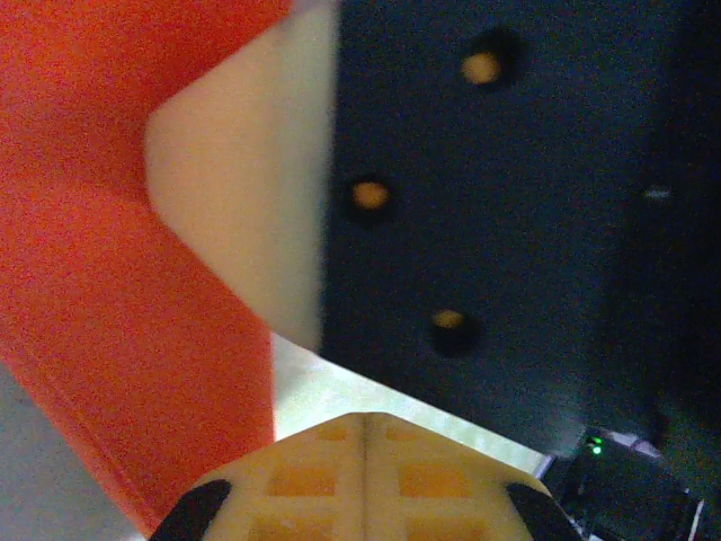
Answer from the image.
- what is distance of point (106, 27) to the camera
(in mm) A rough figure will do. Return JSON.
- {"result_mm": 62}
- Not the pixel distance, the real one: how far is point (550, 308) from point (6, 392), in mm? A rough figure will do. Return JSON.
- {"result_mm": 74}
- Give the depth of point (107, 107) relative to the camera. (in mm) A rough figure will do. Return JSON.
- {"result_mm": 64}
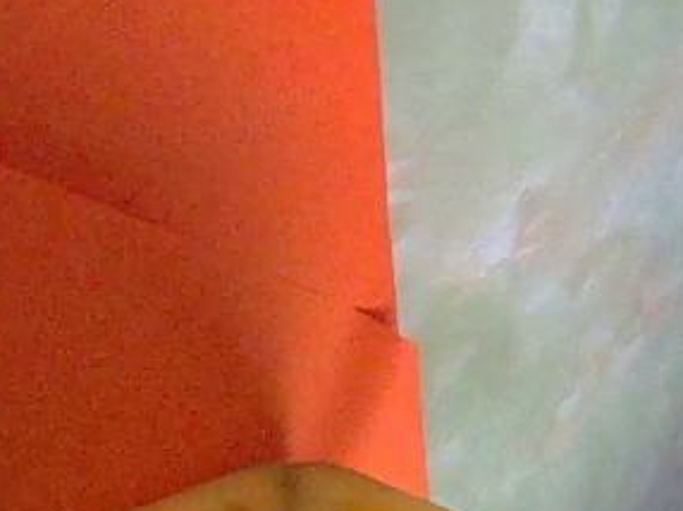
- what is distance of point (476, 328) to the camera
(in mm) A rough figure will do. Return JSON.
- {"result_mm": 119}
- Not the pixel distance, the real one: how far is point (526, 378) from point (199, 373), in mm? A rough figure will do. Return JSON.
- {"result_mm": 68}
- Give the depth of point (199, 373) relative to the camera. (in mm) A rough figure will do. Return JSON.
- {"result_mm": 79}
